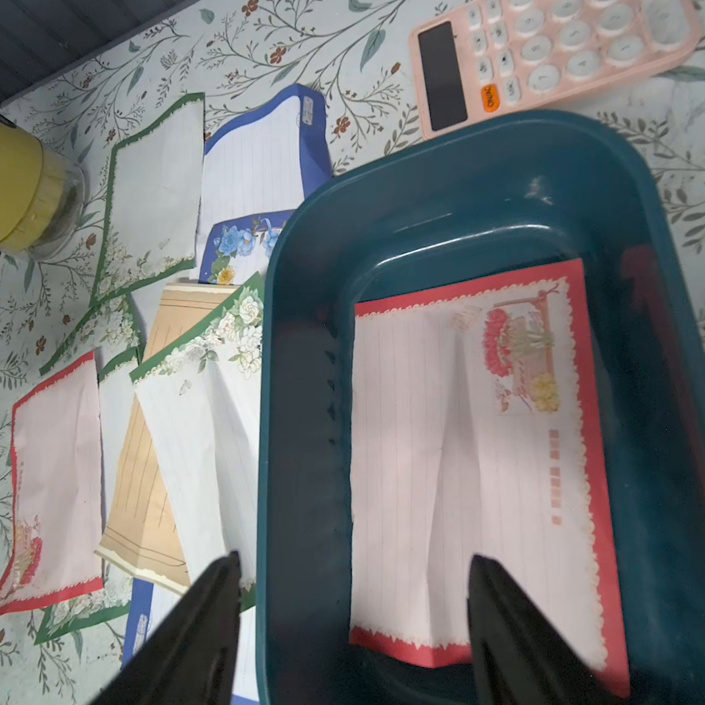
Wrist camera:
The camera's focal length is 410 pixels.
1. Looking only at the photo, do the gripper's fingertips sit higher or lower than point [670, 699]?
higher
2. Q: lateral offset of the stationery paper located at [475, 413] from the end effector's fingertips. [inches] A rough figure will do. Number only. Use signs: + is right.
2
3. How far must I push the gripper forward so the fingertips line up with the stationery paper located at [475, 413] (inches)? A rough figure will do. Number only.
4
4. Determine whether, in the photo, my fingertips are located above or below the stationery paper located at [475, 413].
below
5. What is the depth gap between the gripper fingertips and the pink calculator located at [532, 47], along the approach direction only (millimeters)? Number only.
214
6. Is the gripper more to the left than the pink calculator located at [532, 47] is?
yep
